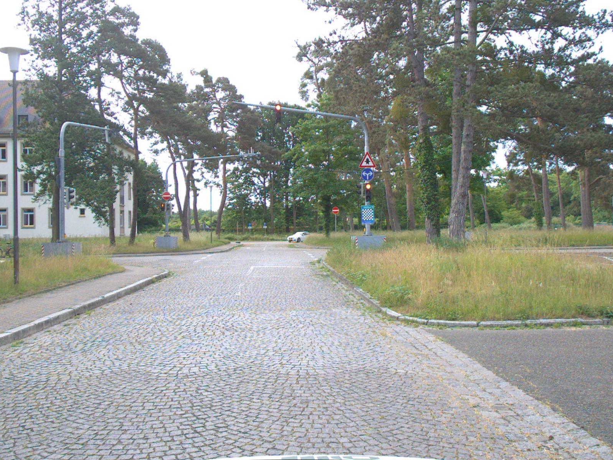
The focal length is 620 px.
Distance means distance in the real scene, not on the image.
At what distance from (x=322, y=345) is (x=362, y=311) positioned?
3932 mm

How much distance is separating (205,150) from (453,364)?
44.4 meters

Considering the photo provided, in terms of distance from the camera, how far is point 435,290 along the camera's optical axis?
11610 mm

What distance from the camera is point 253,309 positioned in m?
11.9

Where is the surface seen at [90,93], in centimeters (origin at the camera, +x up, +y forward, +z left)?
(1027, 4852, 1707)

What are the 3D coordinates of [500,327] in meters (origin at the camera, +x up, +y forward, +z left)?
(-1.46, 9.81, -3.06)

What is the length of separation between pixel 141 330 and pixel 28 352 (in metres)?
1.89

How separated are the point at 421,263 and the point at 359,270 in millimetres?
4290

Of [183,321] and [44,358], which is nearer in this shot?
[44,358]

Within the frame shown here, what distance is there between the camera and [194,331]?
30.9 feet

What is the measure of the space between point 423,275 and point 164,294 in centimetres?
690

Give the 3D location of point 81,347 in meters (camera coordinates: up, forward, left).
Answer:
(-1.54, 8.45, 3.08)

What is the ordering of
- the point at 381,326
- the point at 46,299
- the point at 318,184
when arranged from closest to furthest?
1. the point at 381,326
2. the point at 46,299
3. the point at 318,184

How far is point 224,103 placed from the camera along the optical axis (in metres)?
70.9

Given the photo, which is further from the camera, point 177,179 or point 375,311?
point 177,179

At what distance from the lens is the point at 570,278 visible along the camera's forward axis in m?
11.4

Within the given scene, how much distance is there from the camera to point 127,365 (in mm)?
7205

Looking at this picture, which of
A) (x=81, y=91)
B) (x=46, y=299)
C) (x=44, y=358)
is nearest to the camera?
(x=44, y=358)

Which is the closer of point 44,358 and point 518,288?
point 44,358

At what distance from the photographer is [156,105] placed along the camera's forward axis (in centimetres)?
4592

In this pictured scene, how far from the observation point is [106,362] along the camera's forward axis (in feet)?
24.0

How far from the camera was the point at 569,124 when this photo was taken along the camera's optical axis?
2621 cm

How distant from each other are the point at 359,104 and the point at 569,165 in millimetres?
10964
